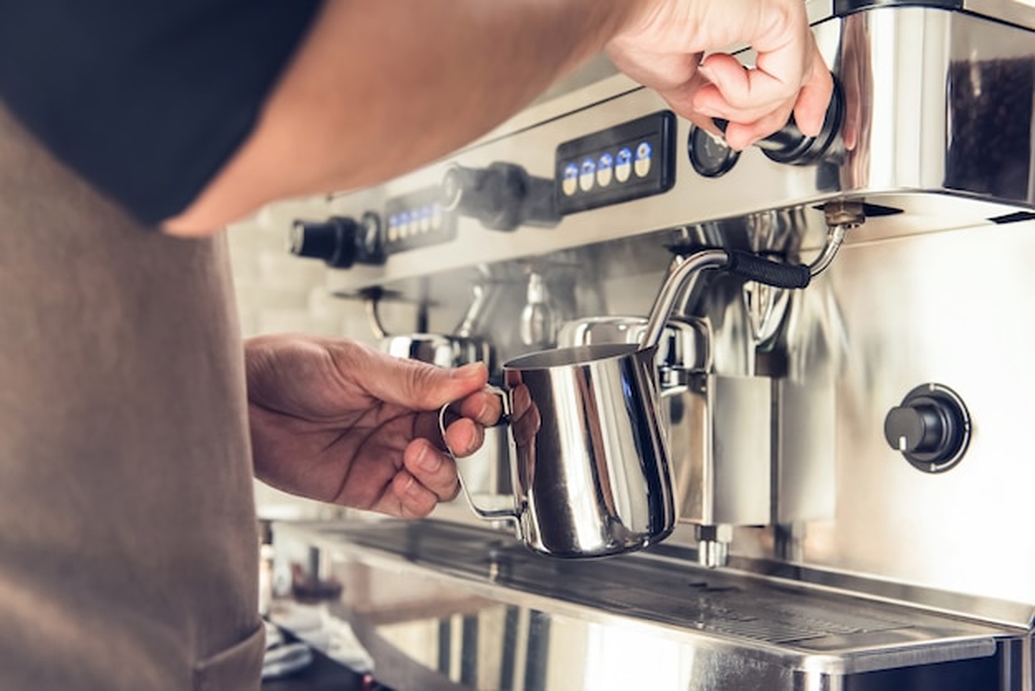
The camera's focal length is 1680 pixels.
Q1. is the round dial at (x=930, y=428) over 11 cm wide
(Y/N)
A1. N

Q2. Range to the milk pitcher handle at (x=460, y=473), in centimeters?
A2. 87.4 cm

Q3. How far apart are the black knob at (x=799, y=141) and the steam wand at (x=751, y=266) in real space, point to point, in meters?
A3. 0.067 m

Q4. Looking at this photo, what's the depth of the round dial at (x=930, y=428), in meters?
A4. 0.928 m

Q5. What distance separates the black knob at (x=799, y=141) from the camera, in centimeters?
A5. 83.7 cm

